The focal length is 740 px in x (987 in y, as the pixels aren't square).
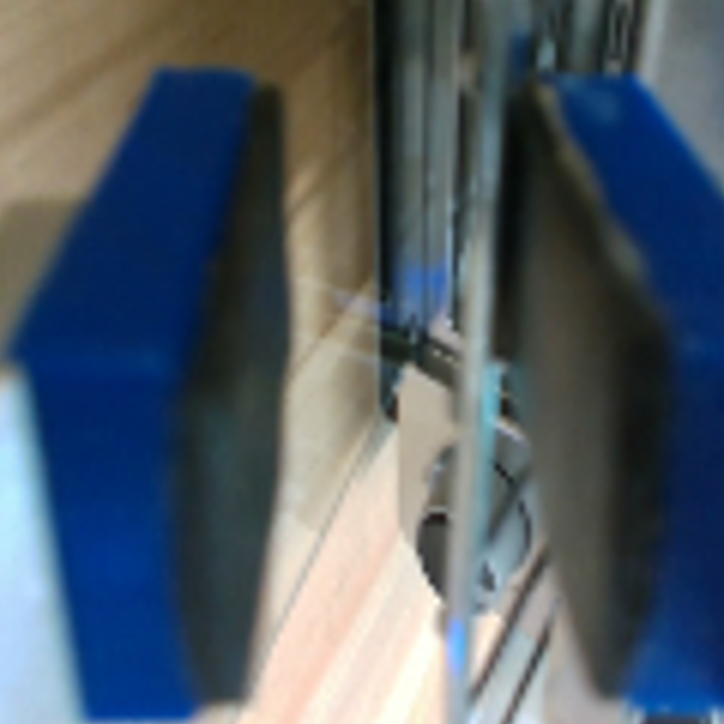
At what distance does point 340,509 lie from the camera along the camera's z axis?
0.943 feet

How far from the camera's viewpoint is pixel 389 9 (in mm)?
215

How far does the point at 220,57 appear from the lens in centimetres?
17.2

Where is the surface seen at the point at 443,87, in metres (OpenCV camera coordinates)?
(0.024, -0.061, 0.220)

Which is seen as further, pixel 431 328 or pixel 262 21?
pixel 431 328

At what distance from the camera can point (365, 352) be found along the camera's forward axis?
26.8 cm

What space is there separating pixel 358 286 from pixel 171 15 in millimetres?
108

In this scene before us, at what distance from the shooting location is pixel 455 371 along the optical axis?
0.822 ft

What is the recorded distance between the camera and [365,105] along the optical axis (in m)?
0.227

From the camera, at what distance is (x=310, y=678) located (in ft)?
0.986

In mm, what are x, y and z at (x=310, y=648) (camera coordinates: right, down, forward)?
(-20, 85, 294)

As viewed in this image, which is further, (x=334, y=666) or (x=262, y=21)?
(x=334, y=666)

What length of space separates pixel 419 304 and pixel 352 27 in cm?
7.3

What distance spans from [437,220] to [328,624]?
13.7 cm

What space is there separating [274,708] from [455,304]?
0.428ft

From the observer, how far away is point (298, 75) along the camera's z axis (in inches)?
7.81

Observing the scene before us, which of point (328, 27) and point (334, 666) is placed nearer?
point (328, 27)

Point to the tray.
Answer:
[467,316]
